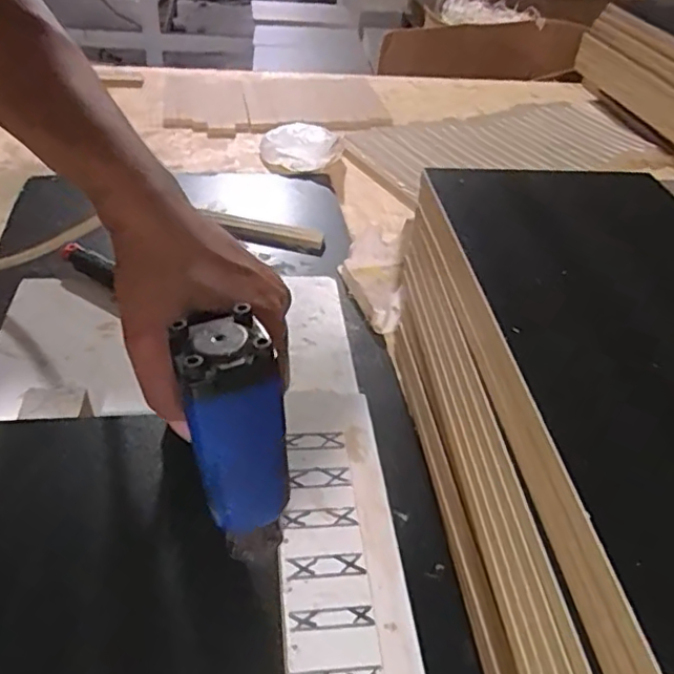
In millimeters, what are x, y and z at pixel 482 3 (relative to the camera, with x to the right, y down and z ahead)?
(591, -1356, 2522)

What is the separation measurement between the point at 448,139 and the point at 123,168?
726mm

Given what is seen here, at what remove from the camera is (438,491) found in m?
0.440

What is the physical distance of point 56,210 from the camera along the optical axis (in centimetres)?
72.9

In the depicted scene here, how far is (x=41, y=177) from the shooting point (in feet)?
2.430

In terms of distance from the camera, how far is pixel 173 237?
28.5 cm

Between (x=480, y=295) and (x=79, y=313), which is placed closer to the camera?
(x=480, y=295)

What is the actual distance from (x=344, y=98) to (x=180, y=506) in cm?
83.5

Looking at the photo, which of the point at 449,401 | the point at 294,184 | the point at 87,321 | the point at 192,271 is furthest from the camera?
the point at 294,184

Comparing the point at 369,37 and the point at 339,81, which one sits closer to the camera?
the point at 339,81

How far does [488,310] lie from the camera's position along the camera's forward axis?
34.1 cm

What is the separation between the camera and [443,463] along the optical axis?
0.430 m

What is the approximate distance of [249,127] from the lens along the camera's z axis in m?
0.905

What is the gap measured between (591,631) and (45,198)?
0.717 m

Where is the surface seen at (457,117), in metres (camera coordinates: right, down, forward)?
(0.194, -0.355, 1.001)

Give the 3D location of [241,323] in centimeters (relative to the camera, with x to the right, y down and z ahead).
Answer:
(-4.1, -0.6, 26.7)

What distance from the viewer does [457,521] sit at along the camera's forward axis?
1.354 ft

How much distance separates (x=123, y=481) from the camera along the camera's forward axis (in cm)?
39.4

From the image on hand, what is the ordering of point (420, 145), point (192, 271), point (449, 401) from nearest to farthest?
point (192, 271), point (449, 401), point (420, 145)

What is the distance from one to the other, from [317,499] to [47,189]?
54.9cm

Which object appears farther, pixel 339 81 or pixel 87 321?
pixel 339 81

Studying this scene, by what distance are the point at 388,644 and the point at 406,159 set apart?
676mm

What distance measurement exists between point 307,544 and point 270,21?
1.943 meters
